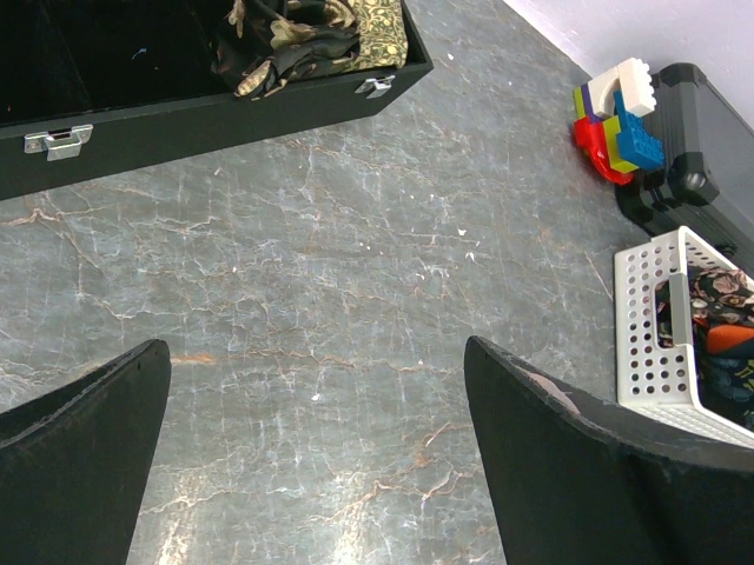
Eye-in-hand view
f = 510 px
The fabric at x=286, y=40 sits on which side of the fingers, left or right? left
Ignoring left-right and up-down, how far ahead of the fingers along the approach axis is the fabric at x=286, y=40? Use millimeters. 210
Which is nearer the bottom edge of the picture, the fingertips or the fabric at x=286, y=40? the fingertips
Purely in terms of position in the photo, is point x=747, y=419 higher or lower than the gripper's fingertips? lower
